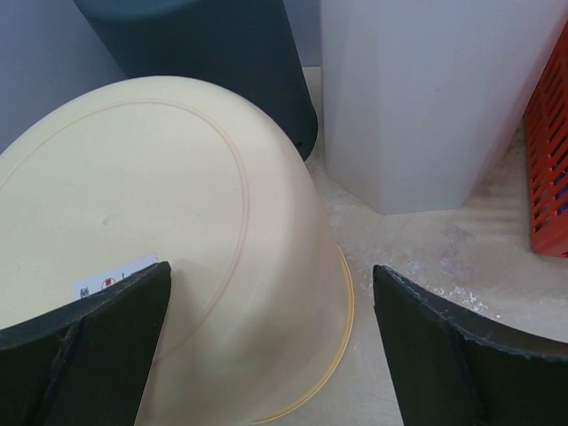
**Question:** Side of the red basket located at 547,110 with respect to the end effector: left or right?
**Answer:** right

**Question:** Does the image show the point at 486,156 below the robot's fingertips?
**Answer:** no

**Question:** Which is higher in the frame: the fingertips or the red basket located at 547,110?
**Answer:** the red basket located at 547,110

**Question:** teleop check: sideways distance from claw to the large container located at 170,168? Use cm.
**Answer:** left 4.6 centimetres

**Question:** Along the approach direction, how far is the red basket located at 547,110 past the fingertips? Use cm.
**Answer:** 21.1 centimetres

